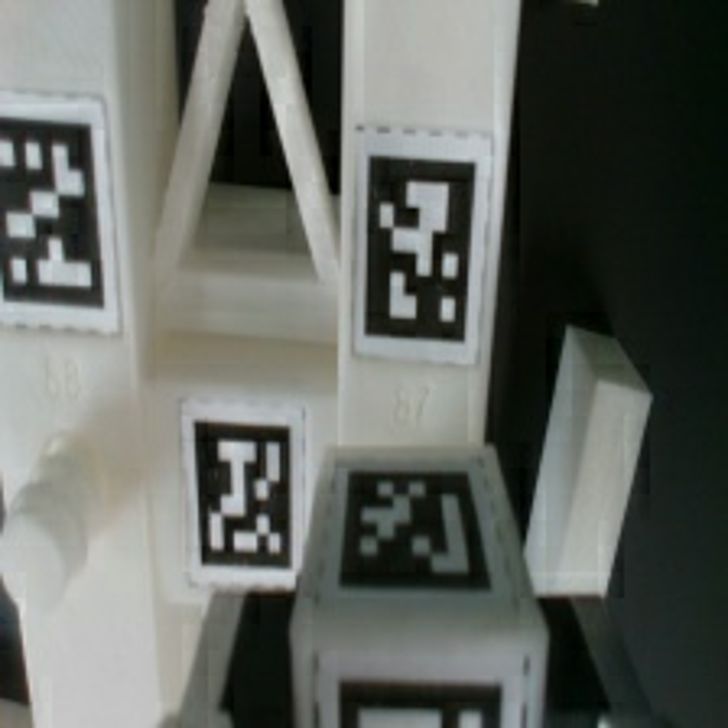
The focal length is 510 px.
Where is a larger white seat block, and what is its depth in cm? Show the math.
Pixel: (599, 407)
Edges: (545, 458), (631, 475)
Span in the image = sqrt((631 - 545)^2 + (475 - 458)^2) = 88 px
True span ≈ 3.3 cm
Depth = focal length * true span / span in the image = 510 * 3.3 / 88 = 19.1 cm
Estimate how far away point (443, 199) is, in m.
0.093
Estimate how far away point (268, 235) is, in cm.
11.6
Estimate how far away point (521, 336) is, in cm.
20.6
